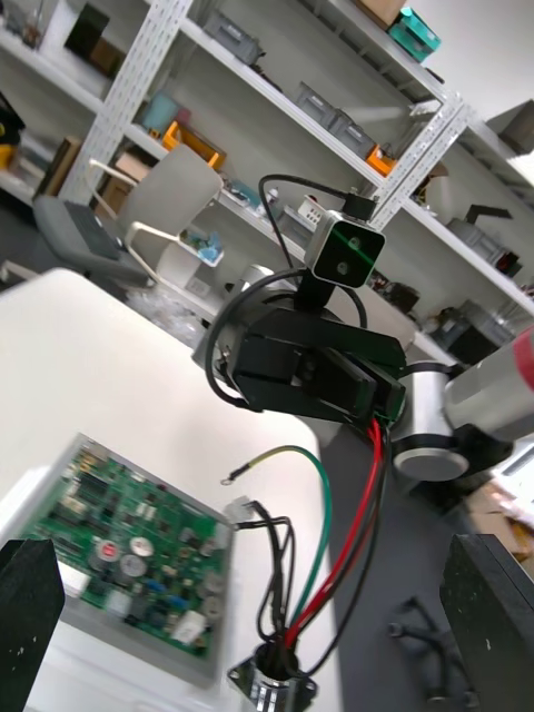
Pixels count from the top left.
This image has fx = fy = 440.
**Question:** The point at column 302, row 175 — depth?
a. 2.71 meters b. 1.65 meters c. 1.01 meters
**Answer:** a

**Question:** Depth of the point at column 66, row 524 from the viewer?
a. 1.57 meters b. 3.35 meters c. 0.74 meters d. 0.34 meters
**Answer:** d

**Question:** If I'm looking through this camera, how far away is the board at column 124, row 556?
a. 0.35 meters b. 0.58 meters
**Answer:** a

